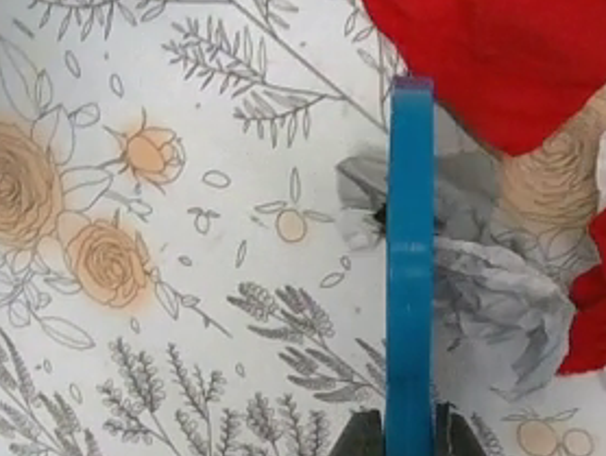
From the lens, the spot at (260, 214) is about 24.6 centimeters away.
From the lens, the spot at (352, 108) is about 22.8 centimeters away.
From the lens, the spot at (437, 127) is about 21.7 centimeters away.
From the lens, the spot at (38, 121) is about 27.3 centimeters away.
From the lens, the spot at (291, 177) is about 24.0 centimeters away.
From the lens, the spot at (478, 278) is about 22.1 centimeters away.
